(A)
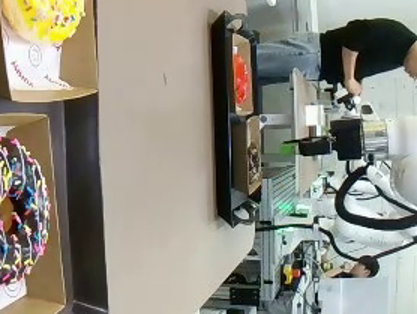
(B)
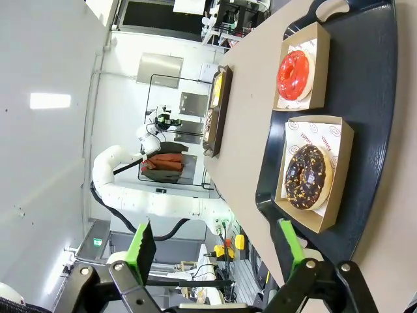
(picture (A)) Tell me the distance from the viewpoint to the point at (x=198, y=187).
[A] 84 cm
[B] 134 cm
[A] 84 cm

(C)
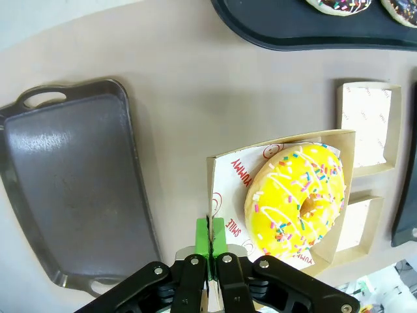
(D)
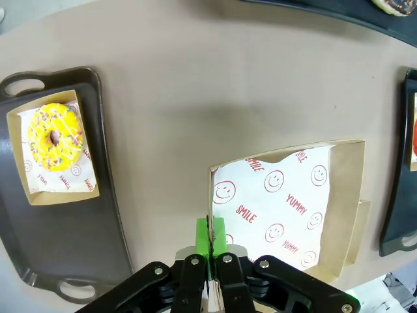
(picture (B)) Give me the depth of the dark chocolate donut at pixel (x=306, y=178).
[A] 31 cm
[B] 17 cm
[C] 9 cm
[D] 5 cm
[A] 31 cm

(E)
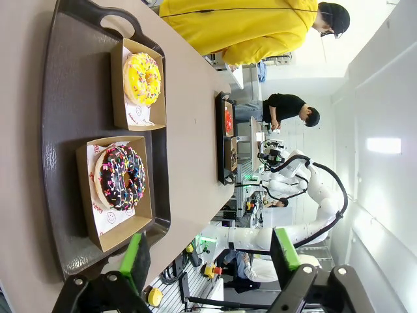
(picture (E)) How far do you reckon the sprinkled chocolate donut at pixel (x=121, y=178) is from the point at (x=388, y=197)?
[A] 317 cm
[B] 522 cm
[A] 317 cm

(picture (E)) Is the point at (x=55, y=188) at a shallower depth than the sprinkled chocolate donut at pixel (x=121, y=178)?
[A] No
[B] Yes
[B] Yes

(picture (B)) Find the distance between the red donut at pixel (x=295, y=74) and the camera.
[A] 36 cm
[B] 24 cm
[A] 36 cm

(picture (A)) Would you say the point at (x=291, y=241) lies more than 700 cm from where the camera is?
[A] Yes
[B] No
[B] No

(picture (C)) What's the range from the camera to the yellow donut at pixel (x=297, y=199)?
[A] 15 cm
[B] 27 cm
[A] 15 cm

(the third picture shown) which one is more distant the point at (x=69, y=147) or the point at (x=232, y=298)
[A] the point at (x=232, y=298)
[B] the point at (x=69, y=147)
[B] the point at (x=69, y=147)

